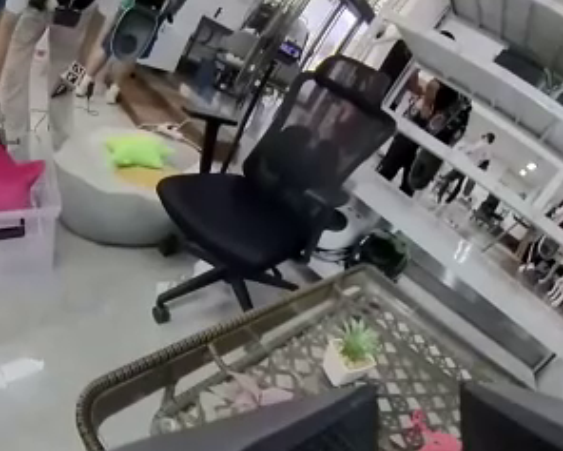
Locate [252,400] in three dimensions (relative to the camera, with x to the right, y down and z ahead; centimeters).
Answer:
(-3.4, 14.3, 22.9)

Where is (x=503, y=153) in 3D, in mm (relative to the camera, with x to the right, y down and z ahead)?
(4922, -1866, 5165)

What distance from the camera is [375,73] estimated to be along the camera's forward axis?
1.105 m

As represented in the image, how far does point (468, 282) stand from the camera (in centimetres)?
102.1

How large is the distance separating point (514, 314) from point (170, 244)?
160.6 centimetres

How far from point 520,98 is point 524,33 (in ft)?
1.865

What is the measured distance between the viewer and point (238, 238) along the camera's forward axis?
38.12 inches

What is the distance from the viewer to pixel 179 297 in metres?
1.260

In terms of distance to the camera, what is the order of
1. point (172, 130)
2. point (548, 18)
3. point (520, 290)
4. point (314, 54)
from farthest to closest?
point (314, 54), point (172, 130), point (520, 290), point (548, 18)

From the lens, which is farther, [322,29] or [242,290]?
[322,29]

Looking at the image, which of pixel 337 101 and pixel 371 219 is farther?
pixel 371 219

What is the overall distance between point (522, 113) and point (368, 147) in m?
0.854

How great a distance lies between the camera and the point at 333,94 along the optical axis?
3.949 ft

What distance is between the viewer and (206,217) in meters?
1.008

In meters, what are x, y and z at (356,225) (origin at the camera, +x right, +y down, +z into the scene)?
(0.420, -0.003, 1.619)

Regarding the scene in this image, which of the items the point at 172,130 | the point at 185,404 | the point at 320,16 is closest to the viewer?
the point at 185,404

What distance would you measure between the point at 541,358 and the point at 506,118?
1695 millimetres

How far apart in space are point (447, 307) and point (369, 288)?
1391 mm

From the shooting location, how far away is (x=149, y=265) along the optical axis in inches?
53.30

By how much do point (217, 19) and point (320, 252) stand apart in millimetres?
3731

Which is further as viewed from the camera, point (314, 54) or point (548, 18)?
point (314, 54)

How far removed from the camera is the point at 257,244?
96.6cm

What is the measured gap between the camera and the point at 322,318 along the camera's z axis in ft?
1.573
